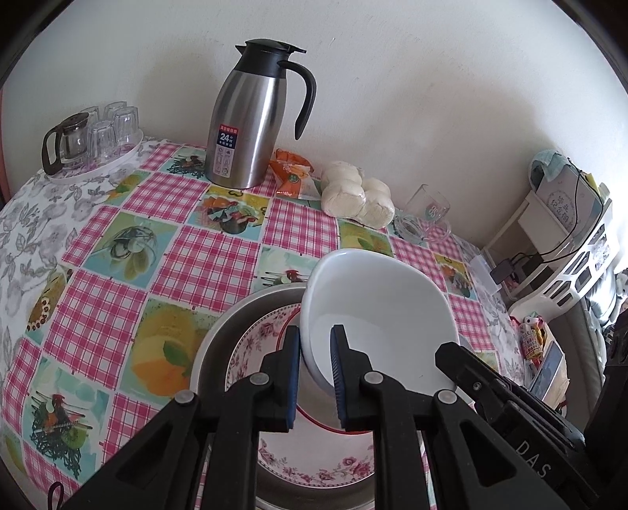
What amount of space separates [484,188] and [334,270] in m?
0.68

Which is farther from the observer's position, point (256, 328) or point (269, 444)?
point (256, 328)

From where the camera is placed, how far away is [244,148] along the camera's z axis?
368mm

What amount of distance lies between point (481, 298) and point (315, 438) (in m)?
0.52

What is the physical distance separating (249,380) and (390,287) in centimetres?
12.7

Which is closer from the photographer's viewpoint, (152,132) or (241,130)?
(241,130)

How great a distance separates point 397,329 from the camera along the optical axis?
17.2cm

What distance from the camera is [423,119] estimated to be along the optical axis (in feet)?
1.52

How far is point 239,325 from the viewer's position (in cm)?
20.1

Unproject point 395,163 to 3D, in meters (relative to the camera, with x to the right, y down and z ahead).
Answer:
(0.203, -0.230, 0.551)

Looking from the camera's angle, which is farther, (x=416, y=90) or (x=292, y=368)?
(x=416, y=90)

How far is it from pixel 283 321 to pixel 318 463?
0.14m

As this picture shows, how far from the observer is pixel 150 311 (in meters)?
0.22

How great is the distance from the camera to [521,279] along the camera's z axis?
28.34 inches

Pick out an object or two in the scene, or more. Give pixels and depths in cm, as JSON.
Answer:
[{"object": "white bowl", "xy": [376, 311], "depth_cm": 17.6}, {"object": "white wall", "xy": [392, 98], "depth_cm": 43.7}]

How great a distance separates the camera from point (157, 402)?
16.5 cm

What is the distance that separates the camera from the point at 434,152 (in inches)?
20.45

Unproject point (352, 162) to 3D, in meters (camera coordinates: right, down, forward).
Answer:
(0.094, -0.226, 0.556)
